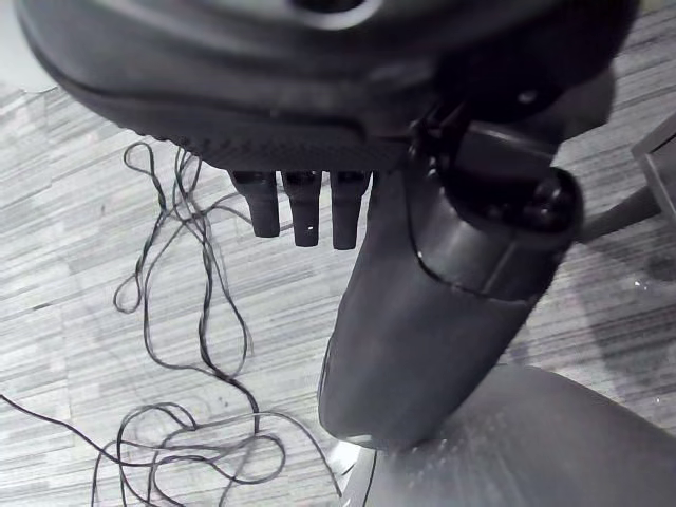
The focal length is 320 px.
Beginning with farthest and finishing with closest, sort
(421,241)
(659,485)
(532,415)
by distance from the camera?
1. (532,415)
2. (659,485)
3. (421,241)

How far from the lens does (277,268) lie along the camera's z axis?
0.69m

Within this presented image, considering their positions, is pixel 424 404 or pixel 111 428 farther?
pixel 111 428

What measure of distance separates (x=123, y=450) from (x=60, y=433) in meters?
0.20

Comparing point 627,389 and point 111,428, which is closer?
point 627,389

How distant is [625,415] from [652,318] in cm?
54.8

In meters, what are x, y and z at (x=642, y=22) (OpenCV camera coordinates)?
(0.521, -0.440, 0.561)

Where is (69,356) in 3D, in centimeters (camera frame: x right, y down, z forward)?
(-70.0, 21.9, 79.9)

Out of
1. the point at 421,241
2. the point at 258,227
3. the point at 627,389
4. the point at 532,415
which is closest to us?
the point at 421,241

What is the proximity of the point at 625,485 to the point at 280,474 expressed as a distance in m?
0.69

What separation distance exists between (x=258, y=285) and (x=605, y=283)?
0.64 metres

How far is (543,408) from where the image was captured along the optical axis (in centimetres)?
11.0

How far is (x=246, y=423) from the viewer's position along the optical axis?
664mm

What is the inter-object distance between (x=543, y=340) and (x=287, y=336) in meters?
0.47

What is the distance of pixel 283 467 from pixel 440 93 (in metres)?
0.73

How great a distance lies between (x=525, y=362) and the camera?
541 mm

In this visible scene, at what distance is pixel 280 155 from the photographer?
60mm

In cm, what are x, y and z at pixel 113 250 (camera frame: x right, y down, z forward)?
(-60.0, -4.2, 81.4)

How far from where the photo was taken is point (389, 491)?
0.13m

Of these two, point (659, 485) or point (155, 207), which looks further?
point (155, 207)

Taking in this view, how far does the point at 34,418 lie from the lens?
0.80m

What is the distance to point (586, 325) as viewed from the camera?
1.733ft

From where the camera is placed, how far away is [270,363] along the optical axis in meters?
0.67
